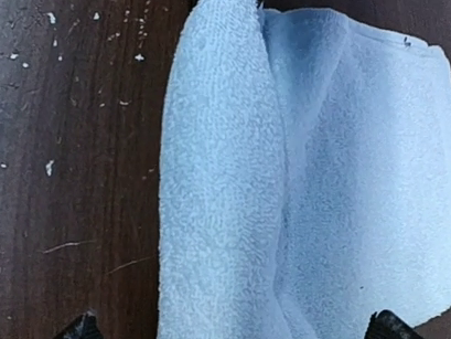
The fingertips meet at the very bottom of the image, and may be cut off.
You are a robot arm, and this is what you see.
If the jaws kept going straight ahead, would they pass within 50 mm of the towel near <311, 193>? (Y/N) Y
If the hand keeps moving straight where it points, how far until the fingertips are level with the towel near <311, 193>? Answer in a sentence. Along the gripper's pointing direction, the towel near <311, 193> lies ahead of the fingertips by 9.1 cm.
